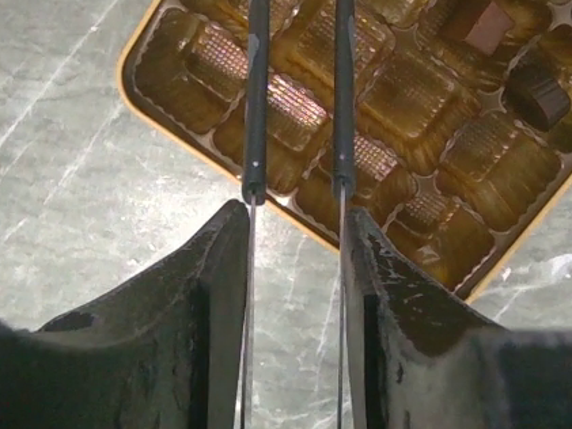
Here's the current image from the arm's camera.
To be horizontally centred in the photo, the chocolate near <534, 97> would need to move left.
Answer: to be horizontally centred in the photo, the golden-tan rectangular compartment box near <462, 174> moves left.
Sliding the chocolate near <534, 97> over to the golden-tan rectangular compartment box near <462, 174> would move it in the image in this vertical direction: down.
